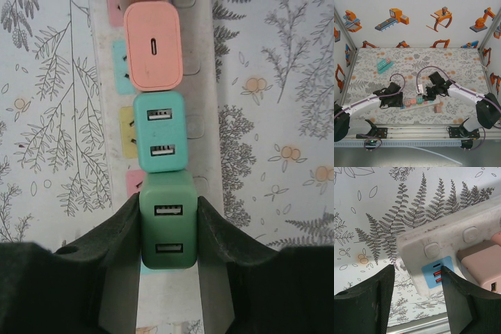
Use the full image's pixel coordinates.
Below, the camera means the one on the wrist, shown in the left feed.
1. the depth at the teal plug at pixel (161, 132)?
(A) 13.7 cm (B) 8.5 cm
(A) 13.7 cm
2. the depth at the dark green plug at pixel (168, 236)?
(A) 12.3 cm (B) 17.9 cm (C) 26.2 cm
(A) 12.3 cm
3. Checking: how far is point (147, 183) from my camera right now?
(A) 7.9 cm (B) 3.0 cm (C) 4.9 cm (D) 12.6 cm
(D) 12.6 cm
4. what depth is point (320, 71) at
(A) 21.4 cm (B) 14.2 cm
(A) 21.4 cm
